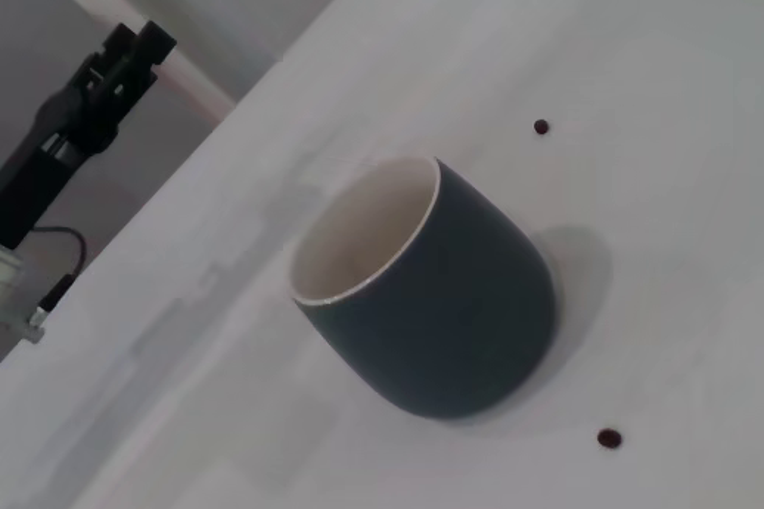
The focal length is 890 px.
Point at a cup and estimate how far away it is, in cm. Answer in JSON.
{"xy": [426, 295], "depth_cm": 33.9}
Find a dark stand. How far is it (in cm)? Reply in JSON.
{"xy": [81, 117], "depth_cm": 51.7}
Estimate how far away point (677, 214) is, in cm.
38.8
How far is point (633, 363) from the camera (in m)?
0.352
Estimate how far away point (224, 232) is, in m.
0.649
